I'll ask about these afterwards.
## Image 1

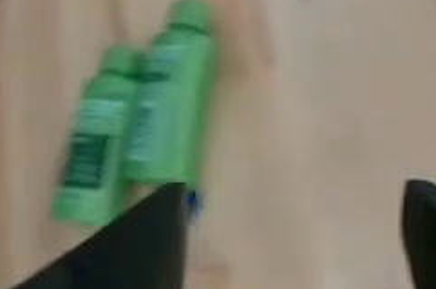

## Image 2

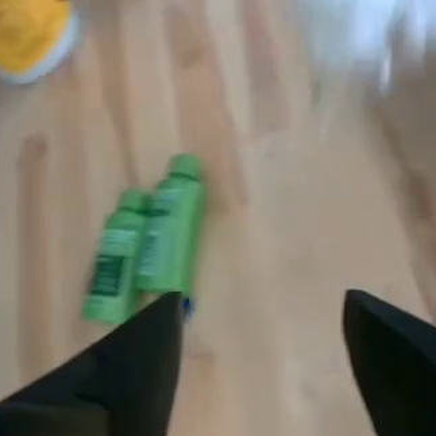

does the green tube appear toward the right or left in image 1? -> left
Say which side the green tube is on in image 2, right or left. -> left
